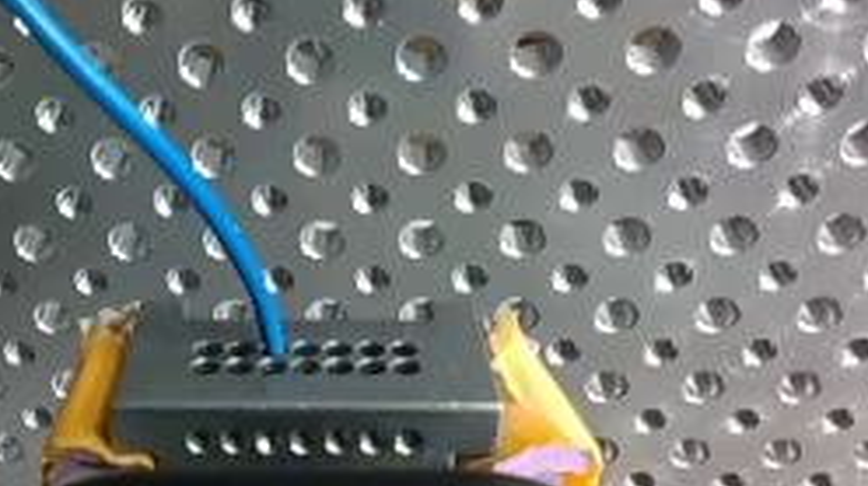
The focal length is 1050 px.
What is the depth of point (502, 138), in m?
0.199
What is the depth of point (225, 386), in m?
0.113
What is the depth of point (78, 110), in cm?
20.2
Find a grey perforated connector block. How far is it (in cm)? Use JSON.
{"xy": [376, 400], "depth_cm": 11.0}
